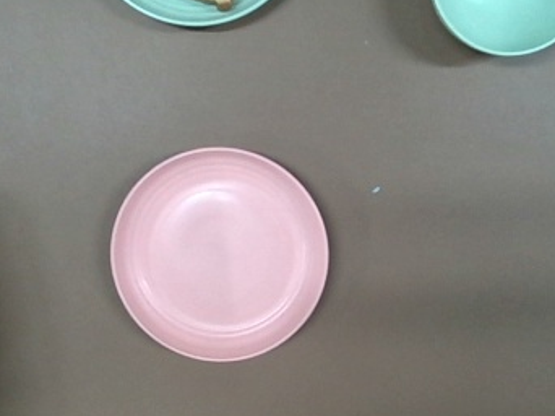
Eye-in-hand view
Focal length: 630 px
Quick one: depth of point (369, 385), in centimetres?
60.8cm.
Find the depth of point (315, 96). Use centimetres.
57.7cm.
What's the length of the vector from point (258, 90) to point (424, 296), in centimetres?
24.7cm.
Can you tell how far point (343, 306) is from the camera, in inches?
23.6in.
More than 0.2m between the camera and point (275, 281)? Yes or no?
Yes.
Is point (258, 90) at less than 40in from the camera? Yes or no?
Yes.
